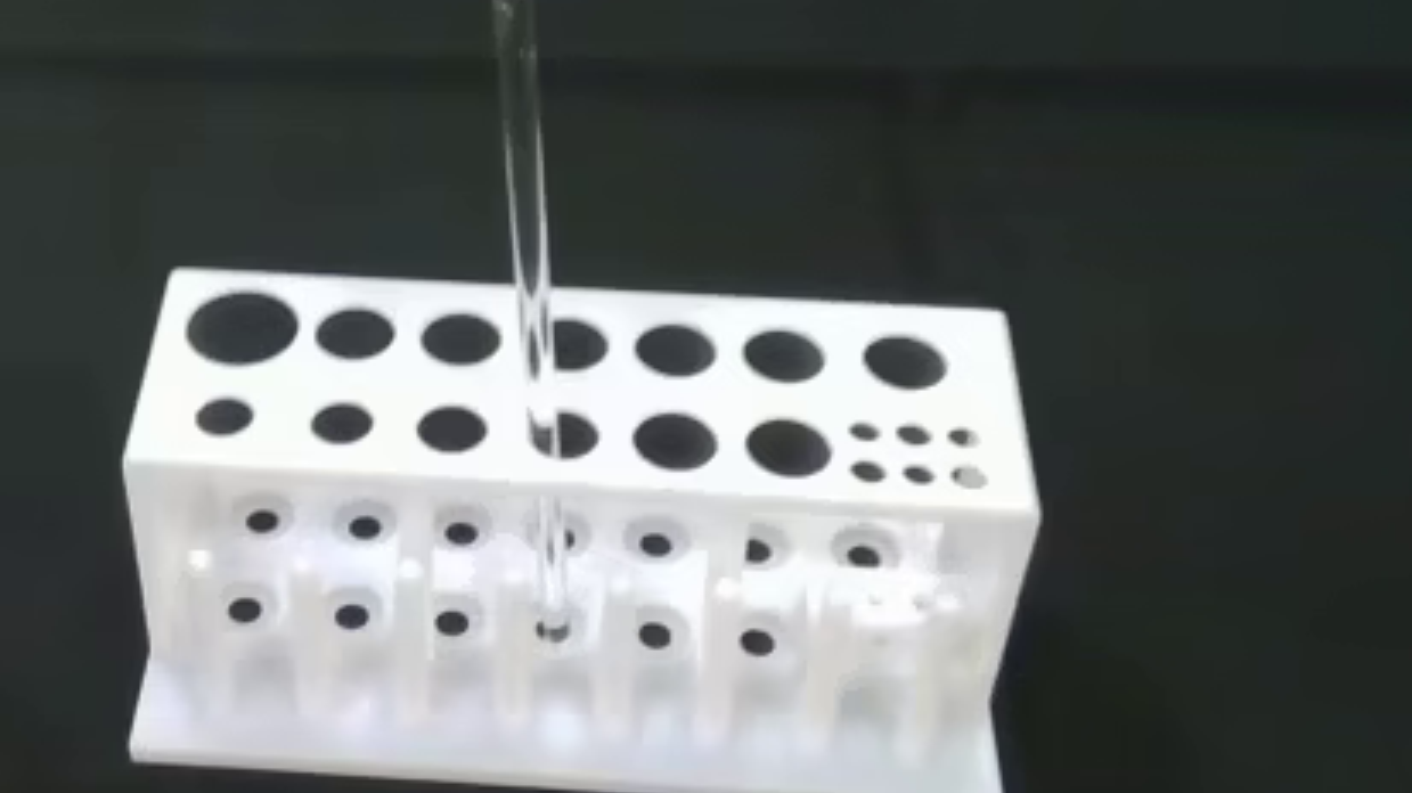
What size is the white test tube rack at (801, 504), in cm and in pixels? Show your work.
Real size ≈ 22.7 cm
Opposite edges: (131, 517), (1028, 567)
Apparent size = √((1028 - 131)² + (567 - 517)²) = 898 px
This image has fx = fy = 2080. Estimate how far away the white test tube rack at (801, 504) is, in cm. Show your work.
Depth = focal length × real size / apparent size = 2080 × 22.7 / 898 = 52.6 cm
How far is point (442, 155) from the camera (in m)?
0.747
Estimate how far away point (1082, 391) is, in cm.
65.8
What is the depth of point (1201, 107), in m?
0.759
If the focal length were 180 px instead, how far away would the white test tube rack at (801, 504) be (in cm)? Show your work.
Depth = focal length × real size / apparent size = 180 × 22.7 / 898 = 4.6 cm
